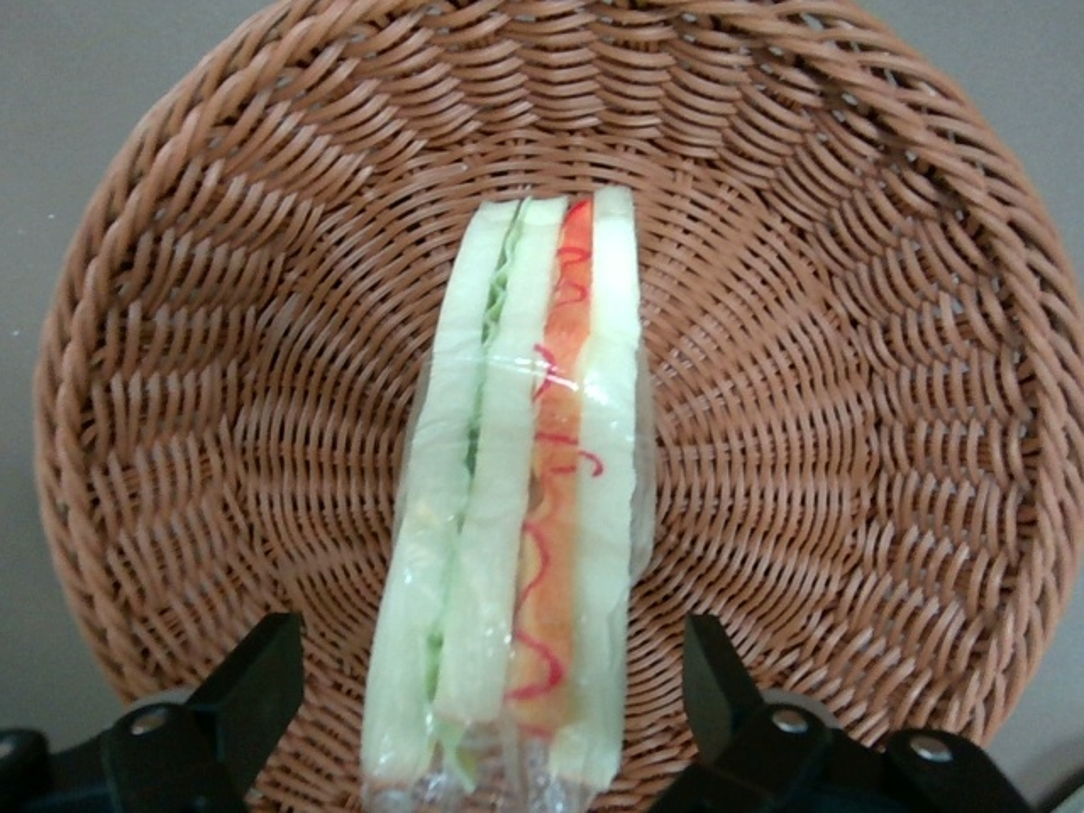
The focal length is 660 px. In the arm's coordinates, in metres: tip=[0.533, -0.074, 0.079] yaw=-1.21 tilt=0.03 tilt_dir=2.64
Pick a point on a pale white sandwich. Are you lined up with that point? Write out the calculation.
Pale white sandwich: pixel (517, 510)
Going straight down, the gripper lands at: (497, 625)
Gap right in the picture ≈ 0.008 m
Gap up in the picture ≈ 0.040 m
Picture right, in the arm's axes = (cos(yaw), sin(yaw)) = (cos(-1.21), sin(-1.21)) = (0.353, -0.936)
Picture up, in the arm's axes = (-sin(yaw), cos(yaw)) = (0.936, 0.353)
Move = gap right · picture right + gap up · picture up = 0.008 · (0.353, -0.936) + 0.040 · (0.936, 0.353) = (0.040, 0.007) m
New position = tip + move = (0.533, -0.074) + (0.040, 0.007) = (0.573, -0.067) m
Distance to move = √(0.040² + 0.007²) = 0.041 m
Lined up (within 0.02 m)? 0.041 ≥ 0.02, so no
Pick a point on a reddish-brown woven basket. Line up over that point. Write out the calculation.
Reddish-brown woven basket: pixel (847, 339)
Going straight down, the gripper lands at: (497, 625)
Gap right in the picture ≈ 0.110 m
Gap up in the picture ≈ 0.065 m
Picture right, in the arm's axes = (cos(yaw), sin(yaw)) = (cos(-1.21), sin(-1.21)) = (0.353, -0.936)
Picture up, in the arm's axes = (-sin(yaw), cos(yaw)) = (0.936, 0.353)
Move = gap right · picture right + gap up · picture up = 0.110 · (0.353, -0.936) + 0.065 · (0.936, 0.353) = (0.100, -0.080) m
New position = tip + move = (0.533, -0.074) + (0.100, -0.080) = (0.633, -0.154) m
Distance to move = √(0.100² + (-0.080)²) = 0.128 m
Lined up already (within 0.02 m)? 0.128 ≥ 0.02, so no
